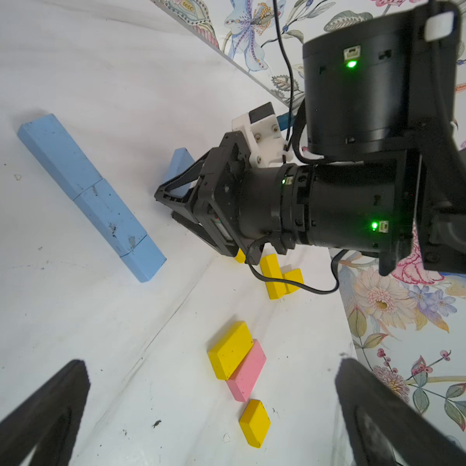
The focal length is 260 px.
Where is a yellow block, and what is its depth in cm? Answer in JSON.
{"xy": [229, 352], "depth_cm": 28.4}
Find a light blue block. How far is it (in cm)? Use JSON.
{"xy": [50, 143], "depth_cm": 20.4}
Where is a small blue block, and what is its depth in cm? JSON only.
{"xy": [182, 159], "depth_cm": 30.2}
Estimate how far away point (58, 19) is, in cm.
25.5
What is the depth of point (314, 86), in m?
0.126
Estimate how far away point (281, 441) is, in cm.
33.0
